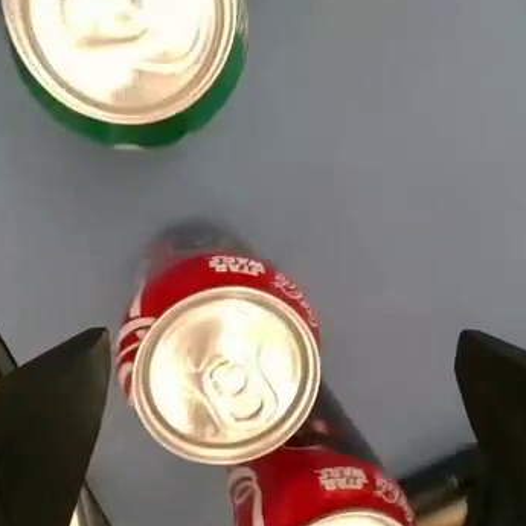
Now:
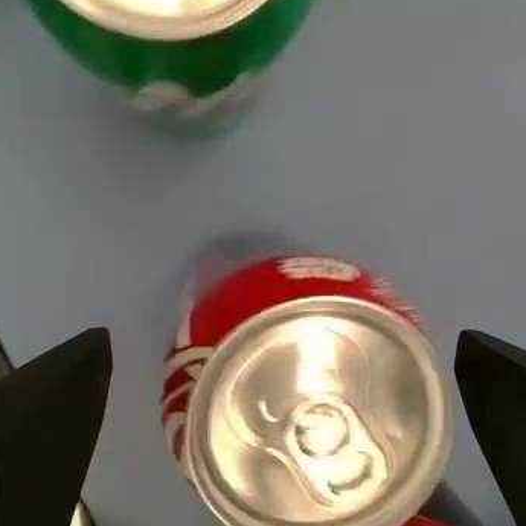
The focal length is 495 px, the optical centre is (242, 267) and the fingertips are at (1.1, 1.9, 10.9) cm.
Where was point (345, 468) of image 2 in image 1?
[244, 406]
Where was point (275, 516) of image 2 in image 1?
[197, 438]
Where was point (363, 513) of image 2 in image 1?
[258, 436]
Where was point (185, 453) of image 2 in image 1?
[132, 392]
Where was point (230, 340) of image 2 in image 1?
[168, 314]
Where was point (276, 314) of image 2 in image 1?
[202, 297]
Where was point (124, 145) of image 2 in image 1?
[92, 153]
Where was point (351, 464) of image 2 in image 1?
[249, 403]
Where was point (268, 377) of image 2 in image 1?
[193, 341]
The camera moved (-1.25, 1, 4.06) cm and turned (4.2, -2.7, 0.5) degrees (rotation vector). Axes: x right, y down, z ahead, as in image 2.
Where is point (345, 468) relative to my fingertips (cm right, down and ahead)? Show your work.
Same point in image 1: (244, 406)
Lens distortion: small
Without the rotation = (244, 406) rotated by (-4.2, 2.7, -0.5) degrees = (269, 446)
Disparity in x = 269 − 345 = -76 px
Pixels from centre = 269 − 242 = 27 px
Depth = (focal length × move right − pixels from centre × move ahead) ÷ disparity = (495 × (-1.25) − 27 × 4.06) ÷ (-76) = (-618.75 − 109.62) ÷ (-76) = -728.37 ÷ (-76) = 9.6 cm
Right of the camera = (x − centre x) × depth ÷ focal length = (345 − 242) × 9.6 ÷ 495 = 2.0 cm
Down from the camera = (y − centre y) × depth ÷ focal length = (468 − 267) × 9.6 ÷ 495 = 3.9 cm
From the fingertips = (right, down, depth) − fingertips = (2.0, 3.9, 9.6) − (1.1, 1.9, 10.9) = (0.9, 2.0, -1.3) cm
Would the fingertips close on that exact spot? maybe
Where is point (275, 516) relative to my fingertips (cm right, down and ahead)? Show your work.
Same point in image 1: (197, 438)
Lens distortion: small
Without the rotation = (197, 438) rotated by (-4.2, 2.7, -0.5) degrees = (221, 479)
Disparity in x = 221 − 275 = -54 px
Pixels from centre = 221 − 242 = -21 px
Depth = (focal length × move right − pixels from centre × move ahead) ÷ disparity = (495 × (-1.25) − (-21) × 4.06) ÷ (-54) = (-618.75 − (-85.26)) ÷ (-54) = -533.49 ÷ (-54) = 9.9 cm
Right of the camera = (x − centre x) × depth ÷ focal length = (275 − 242) × 9.9 ÷ 495 = 0.7 cm
Down from the camera = (y − centre y) × depth ÷ focal length = (516 − 267) × 9.9 ÷ 495 = 5.0 cm
From the fingertips = (right, down, depth) − fingertips = (0.7, 5.0, 9.9) − (1.1, 1.9, 10.9) = (-0.4, 3.1, -1.0) cm
Would the fingertips close on that exact spot? no
